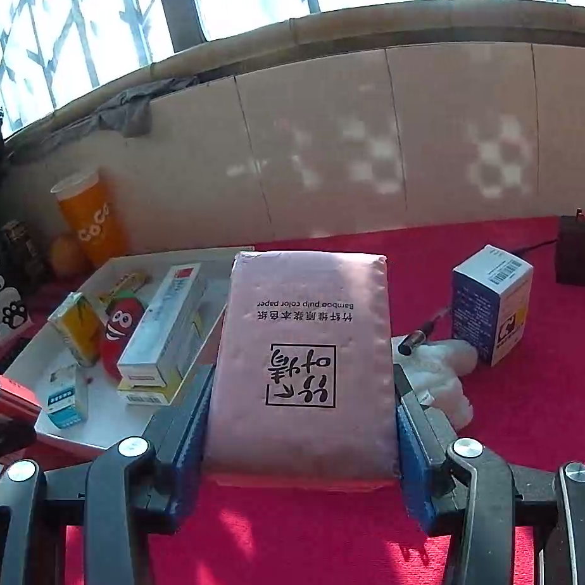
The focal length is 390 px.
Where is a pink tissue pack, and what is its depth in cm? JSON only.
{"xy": [303, 362], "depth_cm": 10.3}
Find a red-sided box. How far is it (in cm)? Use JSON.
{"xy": [9, 403], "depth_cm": 18.0}
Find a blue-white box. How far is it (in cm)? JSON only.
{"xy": [493, 305], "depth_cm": 26.6}
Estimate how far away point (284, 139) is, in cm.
50.0
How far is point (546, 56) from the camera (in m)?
0.366
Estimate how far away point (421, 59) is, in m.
0.411
